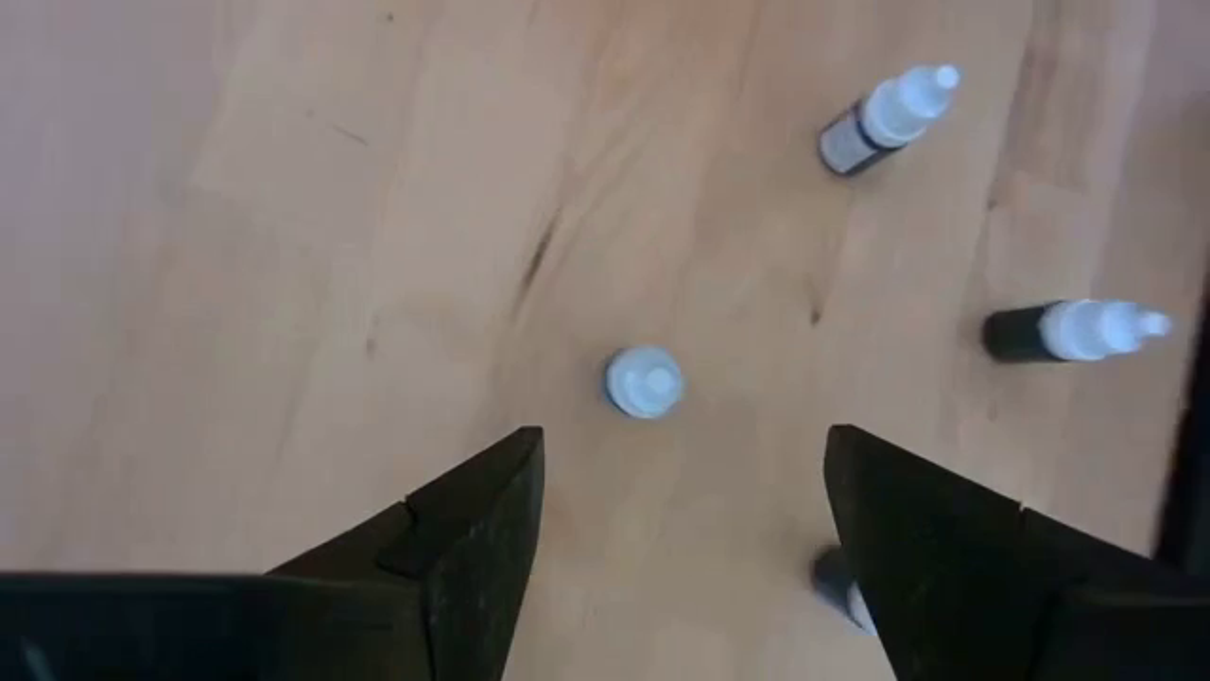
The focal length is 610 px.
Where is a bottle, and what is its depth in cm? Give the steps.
Position in the image: (889, 120)
Endpoints: (826, 166), (955, 67)
Span in the image = sqrt((955 - 826)**2 + (166 - 67)**2) = 163 px
Physical span ~ 4.5 cm
Distance from the camera = focal length * physical span / span in the image = 610 * 4.5 / 163 = 16.8 cm
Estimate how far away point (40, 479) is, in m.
0.156
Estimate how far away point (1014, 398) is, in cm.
20.5
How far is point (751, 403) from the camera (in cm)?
18.9
